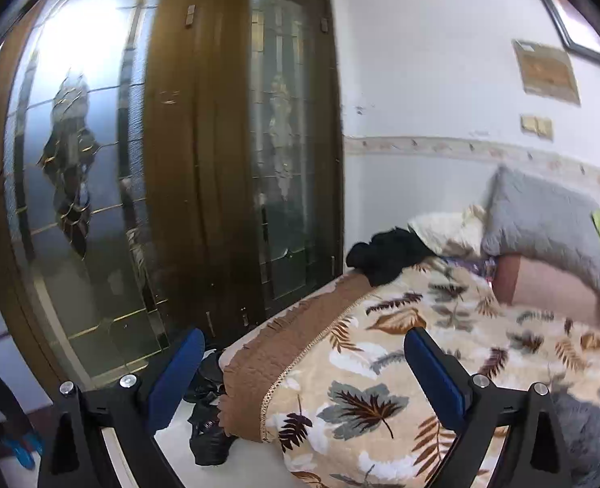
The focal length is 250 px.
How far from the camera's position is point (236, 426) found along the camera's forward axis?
0.473 metres

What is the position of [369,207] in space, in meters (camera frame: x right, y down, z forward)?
(0.402, -0.215, 1.386)

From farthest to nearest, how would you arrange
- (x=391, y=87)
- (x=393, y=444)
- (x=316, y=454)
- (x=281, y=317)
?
(x=391, y=87) → (x=281, y=317) → (x=316, y=454) → (x=393, y=444)

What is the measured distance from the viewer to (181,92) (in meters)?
0.663

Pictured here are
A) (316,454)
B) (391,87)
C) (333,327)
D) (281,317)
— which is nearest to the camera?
(316,454)

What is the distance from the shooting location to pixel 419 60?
917 millimetres

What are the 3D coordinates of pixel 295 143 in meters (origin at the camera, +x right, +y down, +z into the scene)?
(-0.022, -0.470, 1.097)

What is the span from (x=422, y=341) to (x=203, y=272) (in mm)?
886

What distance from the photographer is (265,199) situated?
1039mm

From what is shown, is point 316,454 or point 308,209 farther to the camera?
point 308,209

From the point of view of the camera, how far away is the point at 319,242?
1.341 meters

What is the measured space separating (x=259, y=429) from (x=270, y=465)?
297mm

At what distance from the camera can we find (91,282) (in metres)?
0.577

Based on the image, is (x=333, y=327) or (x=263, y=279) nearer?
(x=333, y=327)

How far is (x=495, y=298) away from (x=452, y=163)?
0.662 metres

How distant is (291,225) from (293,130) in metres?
0.457

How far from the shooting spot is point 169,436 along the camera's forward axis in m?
0.609

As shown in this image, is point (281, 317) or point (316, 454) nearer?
point (316, 454)

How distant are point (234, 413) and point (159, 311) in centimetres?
49.0

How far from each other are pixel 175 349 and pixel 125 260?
774 mm

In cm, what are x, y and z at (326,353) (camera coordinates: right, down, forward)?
(5.5, 23.1, 48.7)

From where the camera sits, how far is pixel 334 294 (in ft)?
2.435

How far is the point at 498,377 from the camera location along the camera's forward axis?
35.9 cm
